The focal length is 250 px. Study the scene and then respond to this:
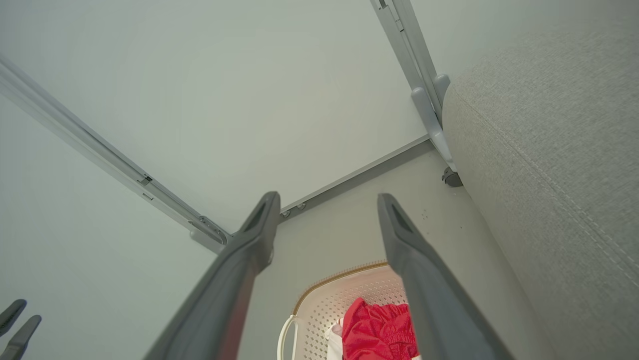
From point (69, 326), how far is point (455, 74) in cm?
117.4

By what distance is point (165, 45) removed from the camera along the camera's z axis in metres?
0.66

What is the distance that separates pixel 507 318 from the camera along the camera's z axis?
41.6cm

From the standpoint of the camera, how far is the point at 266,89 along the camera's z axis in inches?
28.35

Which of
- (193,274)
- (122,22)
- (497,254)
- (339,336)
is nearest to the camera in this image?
(497,254)

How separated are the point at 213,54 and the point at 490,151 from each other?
695 mm

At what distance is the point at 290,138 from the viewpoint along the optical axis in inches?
32.03

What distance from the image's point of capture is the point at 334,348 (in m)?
0.54

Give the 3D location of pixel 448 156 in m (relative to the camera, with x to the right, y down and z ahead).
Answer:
(0.358, -0.063, 0.670)

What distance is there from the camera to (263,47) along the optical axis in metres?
0.66

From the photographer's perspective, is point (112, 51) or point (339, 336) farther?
point (112, 51)

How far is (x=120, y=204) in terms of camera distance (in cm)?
76.5

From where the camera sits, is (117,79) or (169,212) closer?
(117,79)

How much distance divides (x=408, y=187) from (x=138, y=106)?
2.929 ft

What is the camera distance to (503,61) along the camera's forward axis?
0.35 metres

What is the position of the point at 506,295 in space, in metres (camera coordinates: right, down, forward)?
(0.347, 0.215, 0.440)

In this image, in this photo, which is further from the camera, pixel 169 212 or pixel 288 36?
pixel 169 212

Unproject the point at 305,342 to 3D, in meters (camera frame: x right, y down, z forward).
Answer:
(-0.026, 0.335, 0.496)

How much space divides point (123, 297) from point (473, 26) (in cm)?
118.6

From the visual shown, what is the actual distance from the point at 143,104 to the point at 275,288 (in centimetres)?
73.2

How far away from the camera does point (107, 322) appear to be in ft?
2.04

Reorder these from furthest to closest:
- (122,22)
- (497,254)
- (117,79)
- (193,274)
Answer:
(193,274) → (117,79) → (122,22) → (497,254)

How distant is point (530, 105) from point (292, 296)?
2.399ft
